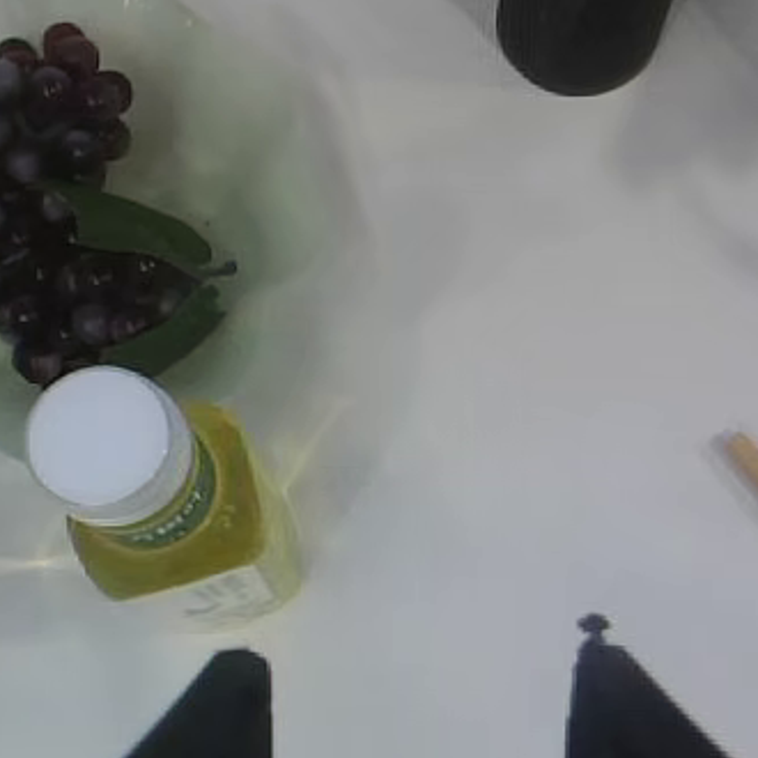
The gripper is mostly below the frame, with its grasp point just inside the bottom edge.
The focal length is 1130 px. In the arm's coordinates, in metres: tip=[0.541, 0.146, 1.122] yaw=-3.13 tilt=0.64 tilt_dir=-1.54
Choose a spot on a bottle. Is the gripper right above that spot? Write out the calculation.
Bottle: pixel (180, 520)
Where the gripper would land: (417, 737)
Gap right in the picture ≈ -0.069 m
Gap up in the picture ≈ 0.059 m
Picture right, in the arm's axes = (cos(yaw), sin(yaw)) = (cos(-3.13), sin(-3.13)) = (-1.000, -0.012)
Picture up, in the arm's axes = (-sin(yaw), cos(yaw)) = (0.012, -1.000)
Move = gap right * picture right + gap up * picture up = -0.069 * (-1.000, -0.012) + 0.059 * (0.012, -1.000) = (0.070, -0.058) m
Goal = tip + move = (0.541, 0.146) + (0.070, -0.058) = (0.611, 0.088) m
Length of the move = sqrt(0.070^2 + (-0.058)^2) = 0.091 m
Lined up (within 0.02 m)? 0.091 >= 0.02, so no
